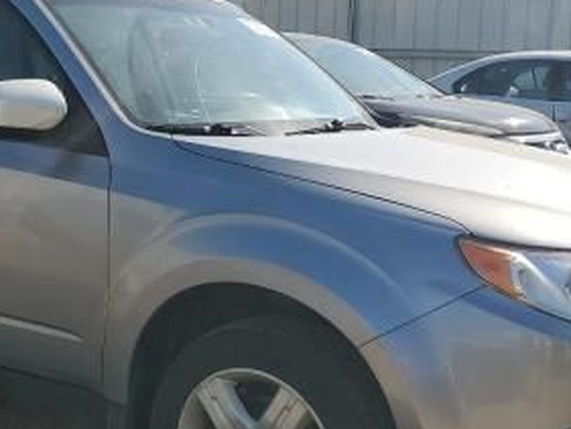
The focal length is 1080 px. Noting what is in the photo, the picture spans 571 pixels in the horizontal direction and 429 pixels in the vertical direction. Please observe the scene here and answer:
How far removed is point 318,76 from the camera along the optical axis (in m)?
4.44

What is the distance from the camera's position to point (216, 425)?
3.12 m

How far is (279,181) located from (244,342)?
1.53 ft

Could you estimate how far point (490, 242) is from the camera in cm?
281

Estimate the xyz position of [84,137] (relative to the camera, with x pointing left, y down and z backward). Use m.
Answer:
(0.64, -0.25, -3.41)

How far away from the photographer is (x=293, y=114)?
394 cm

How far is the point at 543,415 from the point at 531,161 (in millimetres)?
1254

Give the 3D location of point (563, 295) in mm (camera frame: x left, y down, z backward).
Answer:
(-692, 206, -2766)

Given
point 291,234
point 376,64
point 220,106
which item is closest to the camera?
point 291,234

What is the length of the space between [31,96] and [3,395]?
6.04ft

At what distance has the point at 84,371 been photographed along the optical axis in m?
3.45

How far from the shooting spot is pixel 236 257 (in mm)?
3036

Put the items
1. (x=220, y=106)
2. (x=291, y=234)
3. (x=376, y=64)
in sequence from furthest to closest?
(x=376, y=64)
(x=220, y=106)
(x=291, y=234)

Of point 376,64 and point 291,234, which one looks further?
point 376,64

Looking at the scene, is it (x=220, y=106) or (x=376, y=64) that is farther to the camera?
(x=376, y=64)

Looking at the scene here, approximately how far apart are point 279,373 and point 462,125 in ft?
17.8

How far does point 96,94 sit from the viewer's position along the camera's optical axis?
11.3 ft

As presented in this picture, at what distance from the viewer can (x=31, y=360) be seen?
3.57 m

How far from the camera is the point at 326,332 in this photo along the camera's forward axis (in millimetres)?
2975

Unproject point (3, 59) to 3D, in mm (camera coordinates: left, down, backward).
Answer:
(979, -536, -3710)

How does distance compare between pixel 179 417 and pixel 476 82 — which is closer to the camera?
pixel 179 417

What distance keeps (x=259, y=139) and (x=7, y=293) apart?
994 mm

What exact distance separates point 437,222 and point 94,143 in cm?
115
